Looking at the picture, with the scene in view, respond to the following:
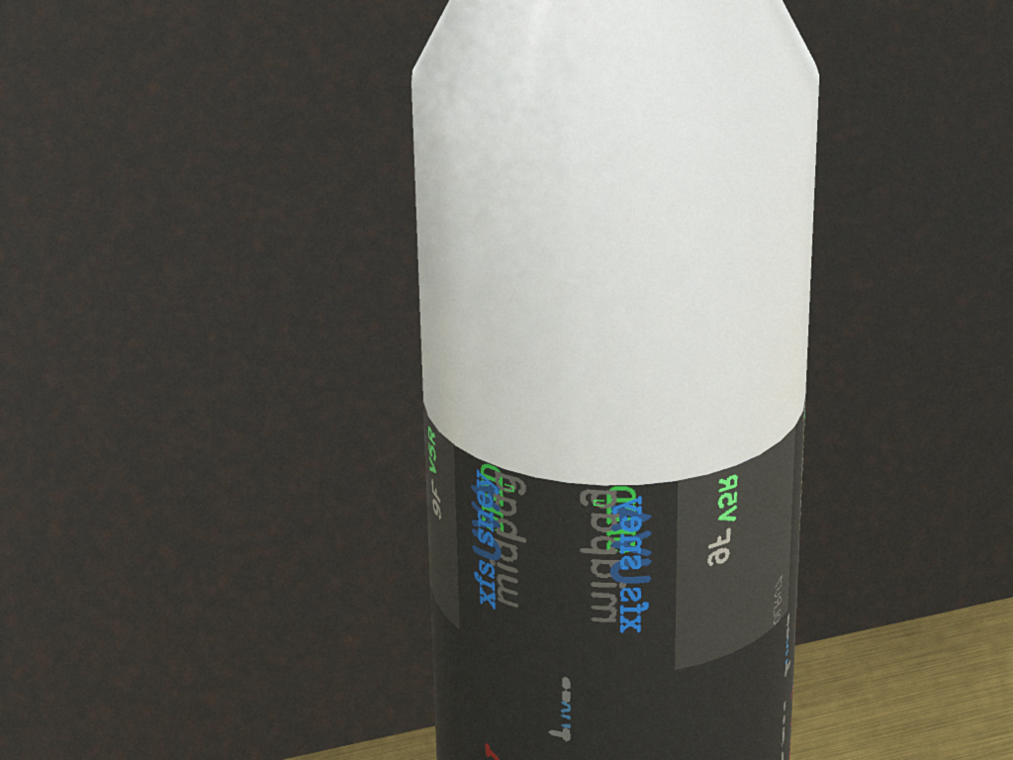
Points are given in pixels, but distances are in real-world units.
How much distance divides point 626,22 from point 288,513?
604 mm

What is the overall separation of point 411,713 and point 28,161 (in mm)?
332

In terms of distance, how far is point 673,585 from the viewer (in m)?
0.542

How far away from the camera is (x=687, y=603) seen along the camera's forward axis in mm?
545

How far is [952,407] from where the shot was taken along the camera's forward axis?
1171 mm

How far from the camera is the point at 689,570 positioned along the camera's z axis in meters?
0.542

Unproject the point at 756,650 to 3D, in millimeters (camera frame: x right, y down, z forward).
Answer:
(57, 62, 564)

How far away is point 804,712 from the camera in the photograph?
2.357 ft

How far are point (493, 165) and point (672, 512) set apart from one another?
87mm

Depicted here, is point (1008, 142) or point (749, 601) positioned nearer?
point (749, 601)

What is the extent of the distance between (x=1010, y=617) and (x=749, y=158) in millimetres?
304

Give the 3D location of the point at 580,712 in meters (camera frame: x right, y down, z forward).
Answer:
(0.017, 0.075, 0.557)

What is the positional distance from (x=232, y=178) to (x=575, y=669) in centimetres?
48.1

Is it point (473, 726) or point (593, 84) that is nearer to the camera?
point (593, 84)

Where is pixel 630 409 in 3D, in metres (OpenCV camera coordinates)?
(0.026, 0.006, 0.520)

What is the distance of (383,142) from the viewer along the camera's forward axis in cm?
100.9

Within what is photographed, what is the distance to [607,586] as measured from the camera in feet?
1.773

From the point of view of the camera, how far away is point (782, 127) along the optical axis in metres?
0.507

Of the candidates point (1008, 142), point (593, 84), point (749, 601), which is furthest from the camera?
point (1008, 142)

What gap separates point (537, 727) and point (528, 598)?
35 mm

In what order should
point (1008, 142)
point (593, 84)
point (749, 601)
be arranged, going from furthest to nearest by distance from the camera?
point (1008, 142) → point (749, 601) → point (593, 84)

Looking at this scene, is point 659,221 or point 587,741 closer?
point 659,221

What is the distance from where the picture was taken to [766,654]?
56.8cm
